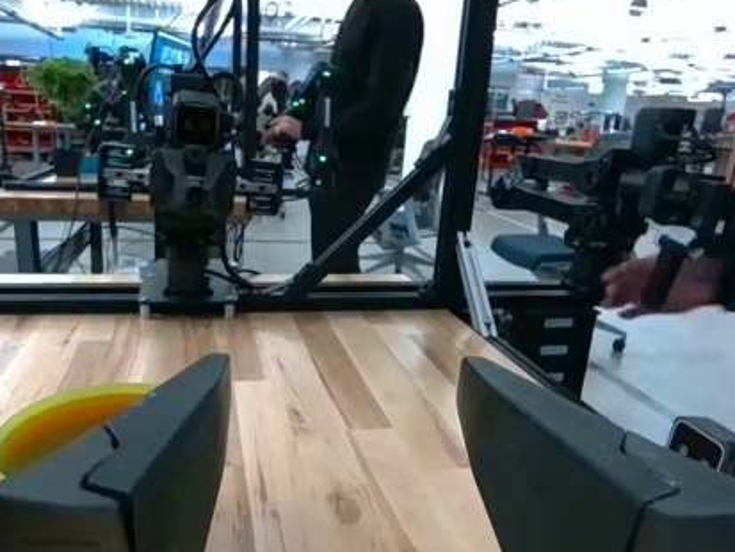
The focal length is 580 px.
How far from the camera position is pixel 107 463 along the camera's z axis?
0.063m

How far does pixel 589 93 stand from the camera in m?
4.955

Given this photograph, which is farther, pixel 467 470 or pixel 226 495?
pixel 467 470

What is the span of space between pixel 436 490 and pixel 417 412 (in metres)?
0.116

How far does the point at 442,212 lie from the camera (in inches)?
31.70

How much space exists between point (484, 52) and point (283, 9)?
13.297 feet

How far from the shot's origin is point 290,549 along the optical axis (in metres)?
0.351

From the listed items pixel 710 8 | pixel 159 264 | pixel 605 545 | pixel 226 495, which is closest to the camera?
pixel 605 545

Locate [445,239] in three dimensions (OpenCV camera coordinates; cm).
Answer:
(10.5, -5.0, 81.3)

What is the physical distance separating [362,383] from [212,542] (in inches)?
10.20

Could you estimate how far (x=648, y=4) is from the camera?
4.805 meters

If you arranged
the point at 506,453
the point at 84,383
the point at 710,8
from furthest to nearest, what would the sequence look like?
the point at 710,8 > the point at 84,383 > the point at 506,453

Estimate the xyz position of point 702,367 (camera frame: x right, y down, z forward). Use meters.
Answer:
(1.565, 0.434, 2.884)

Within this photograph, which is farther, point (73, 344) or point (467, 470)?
point (73, 344)

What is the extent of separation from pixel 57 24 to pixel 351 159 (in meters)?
3.897

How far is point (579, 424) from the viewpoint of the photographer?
3.12 inches

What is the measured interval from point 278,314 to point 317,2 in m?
4.141

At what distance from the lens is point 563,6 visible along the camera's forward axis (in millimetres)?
4823

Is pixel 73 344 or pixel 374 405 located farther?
pixel 73 344

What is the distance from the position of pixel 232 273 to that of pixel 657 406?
7.258ft

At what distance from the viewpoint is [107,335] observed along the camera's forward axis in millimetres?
639

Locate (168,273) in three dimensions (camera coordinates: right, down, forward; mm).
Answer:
(-281, -4, 786)

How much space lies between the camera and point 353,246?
77.1 cm
